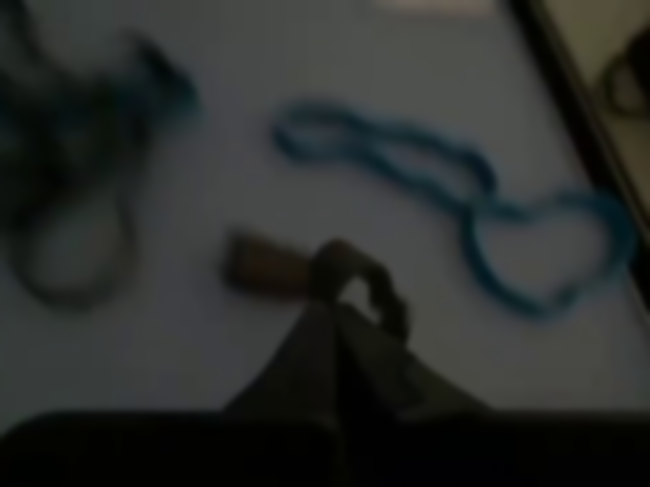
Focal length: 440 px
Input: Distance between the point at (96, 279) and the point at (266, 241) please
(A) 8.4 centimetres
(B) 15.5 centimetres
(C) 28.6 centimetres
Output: A
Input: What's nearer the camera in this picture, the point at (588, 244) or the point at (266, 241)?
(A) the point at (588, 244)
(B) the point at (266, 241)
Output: B
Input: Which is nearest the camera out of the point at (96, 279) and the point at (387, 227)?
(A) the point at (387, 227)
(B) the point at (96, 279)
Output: B
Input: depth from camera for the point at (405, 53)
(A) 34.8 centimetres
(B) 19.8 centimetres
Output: A
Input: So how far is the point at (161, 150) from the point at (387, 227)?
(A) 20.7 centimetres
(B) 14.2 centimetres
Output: B
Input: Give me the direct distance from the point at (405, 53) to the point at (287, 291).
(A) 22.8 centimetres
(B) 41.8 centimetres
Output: A
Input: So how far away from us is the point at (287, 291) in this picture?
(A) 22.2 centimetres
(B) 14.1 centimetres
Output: A
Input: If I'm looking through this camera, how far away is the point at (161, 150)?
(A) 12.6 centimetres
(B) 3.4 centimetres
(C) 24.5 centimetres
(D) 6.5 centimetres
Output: C
